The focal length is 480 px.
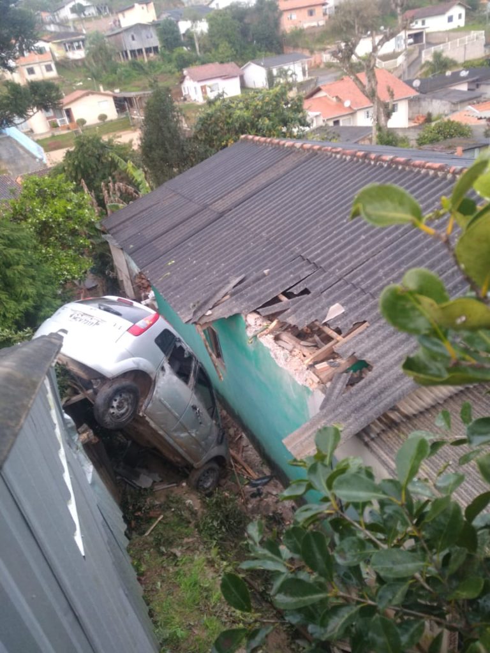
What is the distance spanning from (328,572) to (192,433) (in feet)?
17.6

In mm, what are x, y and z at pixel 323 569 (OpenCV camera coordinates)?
(263, 809, 1611)

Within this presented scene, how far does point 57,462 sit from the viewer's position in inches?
108

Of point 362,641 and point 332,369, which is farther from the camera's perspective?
point 332,369

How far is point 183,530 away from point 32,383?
435 cm

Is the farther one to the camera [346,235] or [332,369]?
[346,235]

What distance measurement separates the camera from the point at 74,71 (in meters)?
57.8

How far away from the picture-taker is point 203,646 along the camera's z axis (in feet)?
15.0

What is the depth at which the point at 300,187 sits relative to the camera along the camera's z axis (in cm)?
826

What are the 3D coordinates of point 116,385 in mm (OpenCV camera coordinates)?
(-1562, 717, 5875)

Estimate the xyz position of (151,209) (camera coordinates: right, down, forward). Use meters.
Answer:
(-2.16, -2.71, 11.20)

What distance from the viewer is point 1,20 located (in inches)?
561

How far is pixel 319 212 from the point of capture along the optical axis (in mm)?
7102

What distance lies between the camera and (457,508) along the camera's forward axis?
4.81 feet

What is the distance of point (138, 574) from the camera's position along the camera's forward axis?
5.54 metres

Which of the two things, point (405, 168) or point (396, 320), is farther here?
point (405, 168)

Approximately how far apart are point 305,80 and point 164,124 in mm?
41924

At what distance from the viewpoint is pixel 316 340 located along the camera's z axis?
5121 millimetres

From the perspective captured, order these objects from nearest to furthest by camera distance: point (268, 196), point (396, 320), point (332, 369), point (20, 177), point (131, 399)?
point (396, 320)
point (332, 369)
point (131, 399)
point (268, 196)
point (20, 177)

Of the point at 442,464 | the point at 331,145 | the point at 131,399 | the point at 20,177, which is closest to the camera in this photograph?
the point at 442,464

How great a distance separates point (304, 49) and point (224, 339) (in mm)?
62062

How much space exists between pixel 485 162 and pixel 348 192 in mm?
6528

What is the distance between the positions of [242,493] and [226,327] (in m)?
2.49
